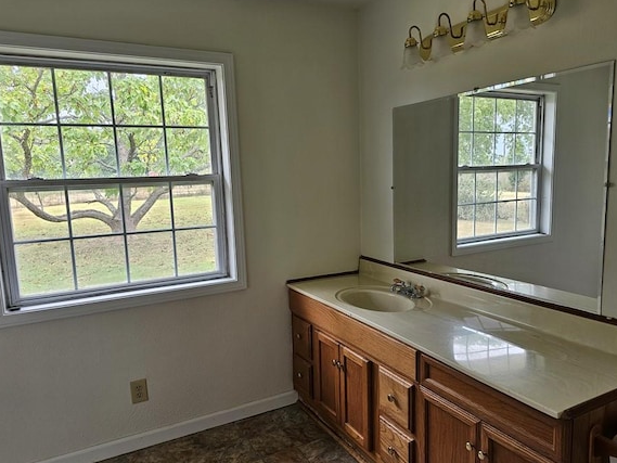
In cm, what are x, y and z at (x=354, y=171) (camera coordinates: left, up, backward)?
(-29, 38, -283)

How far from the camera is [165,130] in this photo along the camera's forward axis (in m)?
2.40

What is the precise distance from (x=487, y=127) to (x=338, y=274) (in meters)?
1.28

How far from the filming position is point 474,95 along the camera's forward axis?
200 cm

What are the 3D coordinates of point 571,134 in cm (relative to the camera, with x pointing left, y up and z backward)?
(-98, 36, -164)

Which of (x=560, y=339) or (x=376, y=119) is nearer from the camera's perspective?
(x=560, y=339)

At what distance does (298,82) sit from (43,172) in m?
1.42

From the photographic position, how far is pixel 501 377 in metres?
1.38

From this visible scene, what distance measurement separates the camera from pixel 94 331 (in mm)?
2277

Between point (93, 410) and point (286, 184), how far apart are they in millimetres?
1584

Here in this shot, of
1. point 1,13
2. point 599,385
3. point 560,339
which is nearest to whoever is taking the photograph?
point 599,385

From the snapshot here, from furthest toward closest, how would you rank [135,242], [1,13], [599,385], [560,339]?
[135,242] → [1,13] → [560,339] → [599,385]

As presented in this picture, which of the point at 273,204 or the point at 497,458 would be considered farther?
the point at 273,204

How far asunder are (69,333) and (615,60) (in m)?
2.57

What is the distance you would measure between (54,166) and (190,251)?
781mm

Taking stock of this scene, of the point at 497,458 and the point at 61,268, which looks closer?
the point at 497,458

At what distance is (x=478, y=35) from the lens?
191cm

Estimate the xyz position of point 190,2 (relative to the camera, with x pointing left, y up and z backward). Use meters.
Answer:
(0.60, 1.17, -2.30)

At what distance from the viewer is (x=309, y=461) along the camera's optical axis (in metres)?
2.25

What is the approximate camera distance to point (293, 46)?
257cm

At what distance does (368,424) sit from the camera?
2066 millimetres

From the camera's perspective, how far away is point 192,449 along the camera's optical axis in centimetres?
239

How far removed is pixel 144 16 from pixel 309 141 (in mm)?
1063
